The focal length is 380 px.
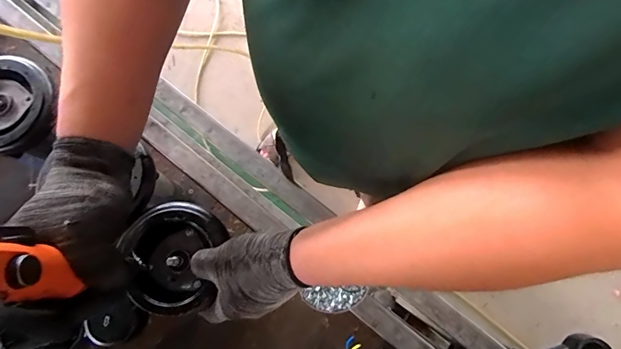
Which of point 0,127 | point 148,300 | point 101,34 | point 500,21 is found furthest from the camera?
point 0,127

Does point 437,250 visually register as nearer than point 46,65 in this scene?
Yes

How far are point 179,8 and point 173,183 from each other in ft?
1.037

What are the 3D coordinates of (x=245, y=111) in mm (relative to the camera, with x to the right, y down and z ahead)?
(-255, -247, 1493)

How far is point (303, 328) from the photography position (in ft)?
1.823

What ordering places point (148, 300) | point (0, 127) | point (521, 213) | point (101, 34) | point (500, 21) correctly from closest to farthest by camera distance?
point (500, 21) → point (521, 213) → point (101, 34) → point (148, 300) → point (0, 127)

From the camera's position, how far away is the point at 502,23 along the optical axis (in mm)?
169

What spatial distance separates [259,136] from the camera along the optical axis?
1.414 m

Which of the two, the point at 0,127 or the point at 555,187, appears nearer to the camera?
the point at 555,187

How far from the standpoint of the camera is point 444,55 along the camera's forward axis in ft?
0.645

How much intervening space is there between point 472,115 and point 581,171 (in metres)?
0.064

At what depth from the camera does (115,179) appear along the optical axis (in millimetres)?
312

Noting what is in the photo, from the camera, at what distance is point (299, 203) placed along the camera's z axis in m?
0.593

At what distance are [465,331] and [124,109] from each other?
525mm

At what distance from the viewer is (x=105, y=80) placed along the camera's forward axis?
0.318 meters

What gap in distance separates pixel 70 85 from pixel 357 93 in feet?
0.745

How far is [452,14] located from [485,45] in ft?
0.072

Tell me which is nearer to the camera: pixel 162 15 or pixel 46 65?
pixel 162 15

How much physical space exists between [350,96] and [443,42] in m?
0.083

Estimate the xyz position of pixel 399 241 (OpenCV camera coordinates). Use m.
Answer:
(0.064, 0.048, 0.276)

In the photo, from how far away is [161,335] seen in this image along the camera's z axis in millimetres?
569

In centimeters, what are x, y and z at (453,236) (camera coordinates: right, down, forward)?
(9.3, 4.1, 24.9)

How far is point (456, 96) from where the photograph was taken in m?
0.214
